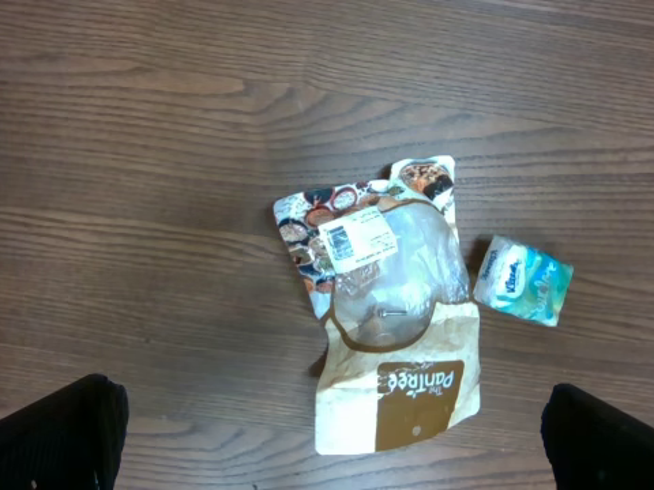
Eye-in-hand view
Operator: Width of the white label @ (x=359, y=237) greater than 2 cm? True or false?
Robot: True.
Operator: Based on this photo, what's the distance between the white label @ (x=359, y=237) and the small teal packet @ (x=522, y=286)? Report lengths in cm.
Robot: 13.0 cm.
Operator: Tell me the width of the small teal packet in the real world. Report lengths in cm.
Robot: 7.1 cm.
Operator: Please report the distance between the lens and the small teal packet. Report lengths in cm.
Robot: 33.1 cm.
